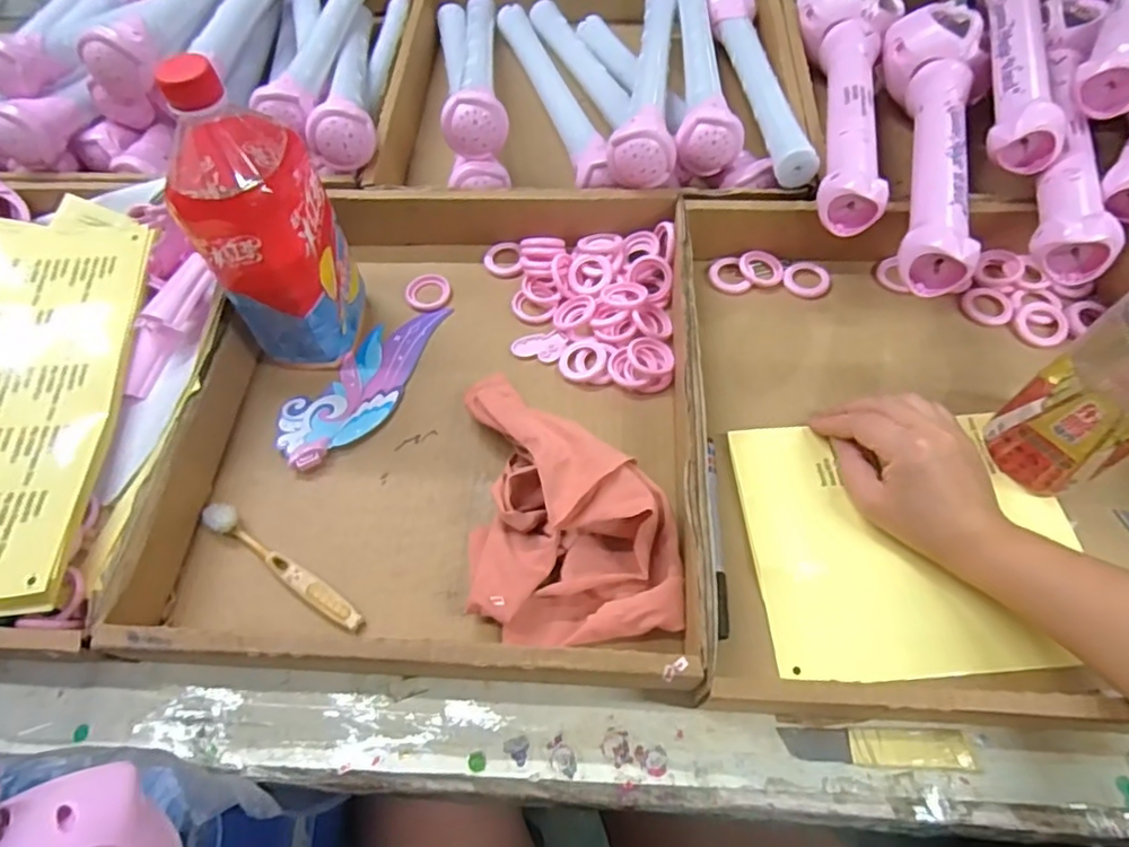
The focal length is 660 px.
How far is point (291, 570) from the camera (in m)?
0.43
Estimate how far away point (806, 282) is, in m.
0.55
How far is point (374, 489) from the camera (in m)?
0.44
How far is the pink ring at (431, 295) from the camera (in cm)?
55.6
